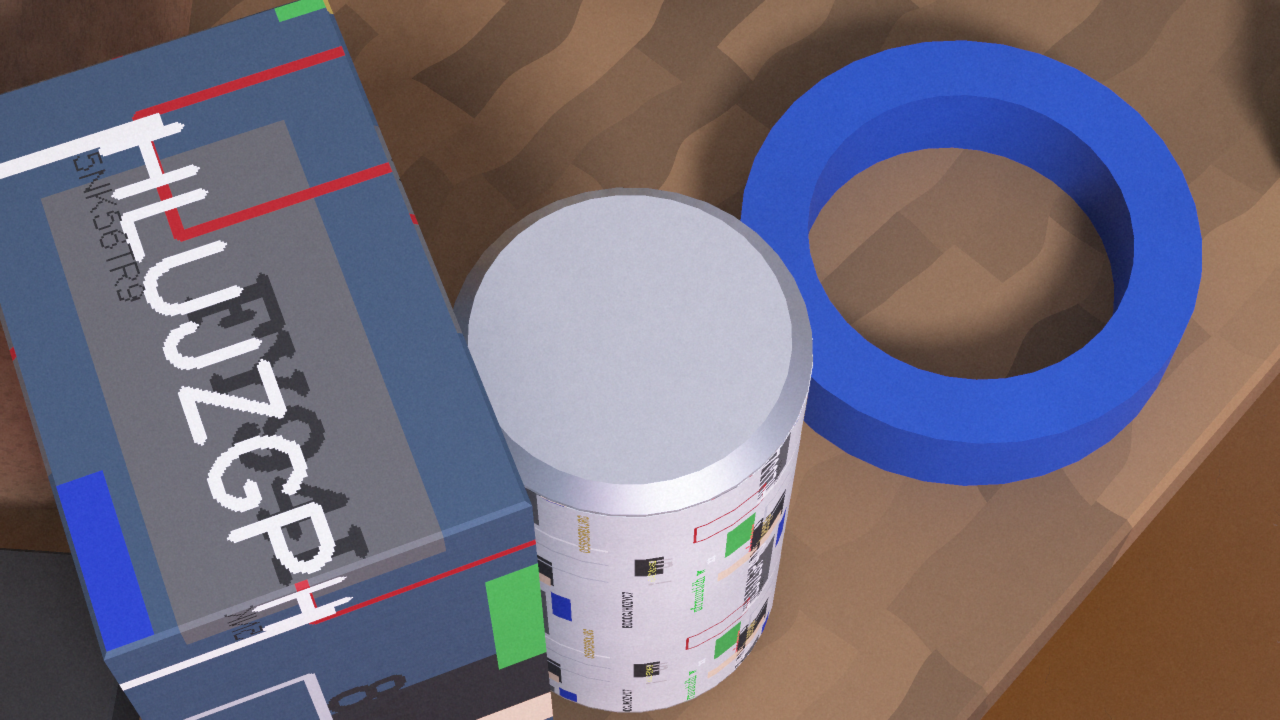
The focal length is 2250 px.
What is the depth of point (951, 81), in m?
0.542
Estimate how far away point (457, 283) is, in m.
0.544
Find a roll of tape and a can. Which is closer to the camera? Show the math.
Roll of tape: pixel (1034, 134), depth ≈ 54.7 cm
Can: pixel (645, 431), depth ≈ 39.3 cm
Compare the depths: 39.3 < 54.7
Closer to the camera: can
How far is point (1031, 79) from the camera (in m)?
0.542
